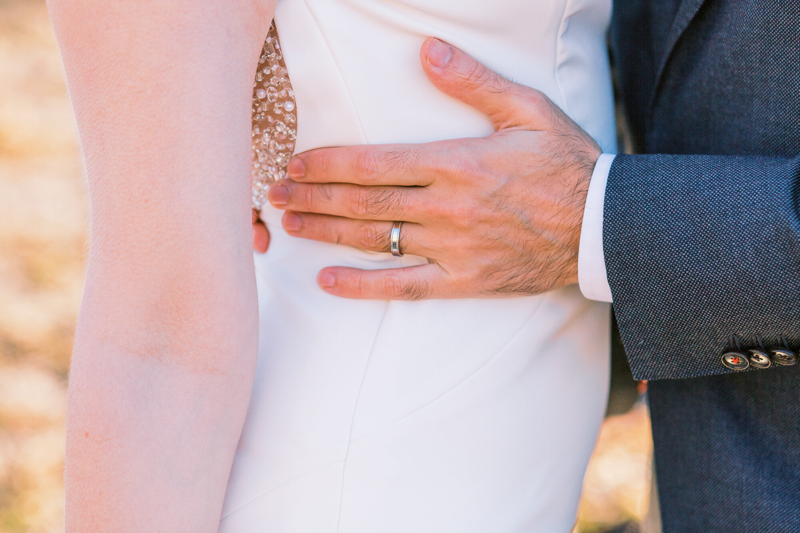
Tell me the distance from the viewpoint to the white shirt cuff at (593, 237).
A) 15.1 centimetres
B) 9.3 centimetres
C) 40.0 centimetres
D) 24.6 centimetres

C

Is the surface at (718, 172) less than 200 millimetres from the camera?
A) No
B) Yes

A

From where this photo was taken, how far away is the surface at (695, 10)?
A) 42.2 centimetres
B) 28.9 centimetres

A

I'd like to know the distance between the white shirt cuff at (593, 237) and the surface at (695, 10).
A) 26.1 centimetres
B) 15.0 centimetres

B

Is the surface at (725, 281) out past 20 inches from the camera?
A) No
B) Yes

A

